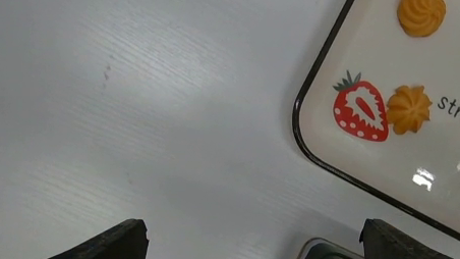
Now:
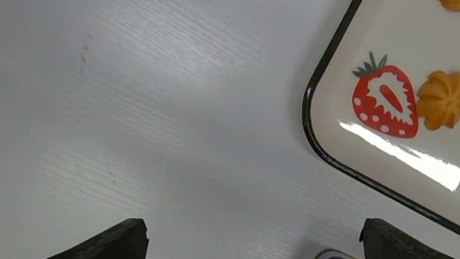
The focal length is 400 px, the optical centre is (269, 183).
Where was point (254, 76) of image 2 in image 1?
[251, 91]
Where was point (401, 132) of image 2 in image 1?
[374, 136]
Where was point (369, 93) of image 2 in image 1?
[347, 104]
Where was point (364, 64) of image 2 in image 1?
[343, 80]
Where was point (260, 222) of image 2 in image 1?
[256, 215]
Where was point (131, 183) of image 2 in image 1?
[146, 182]
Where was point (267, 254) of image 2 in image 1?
[263, 243]
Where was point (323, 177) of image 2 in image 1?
[309, 176]
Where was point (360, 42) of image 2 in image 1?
[339, 62]
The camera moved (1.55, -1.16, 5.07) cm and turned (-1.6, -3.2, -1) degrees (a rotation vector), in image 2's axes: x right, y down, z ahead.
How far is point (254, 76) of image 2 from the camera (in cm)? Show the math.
In image 1: (251, 91)
Lens distortion: small
With the camera's turn undone = (251, 91) rotated by (1.6, 3.2, 1) degrees = (275, 79)
Parallax in x = 275 - 254 = 21 px
Pixels from centre = 275 - 269 = 6 px
Depth = (focal length × move right - pixels from centre × move ahead) / parallax = (400 × 1.55 - 6 × 5.07) / 21 = (620 - 30.42) / 21 = 589.58 / 21 = 28.1 cm
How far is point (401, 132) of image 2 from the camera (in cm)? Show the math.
In image 1: (374, 136)
Lens distortion: small
With the camera's turn undone = (374, 136) rotated by (1.6, 3.2, 1) degrees = (400, 126)
Parallax in y = 126 - 132 = -6 px, too small to triangulate
Estimated depth ≈ 29.9 cm
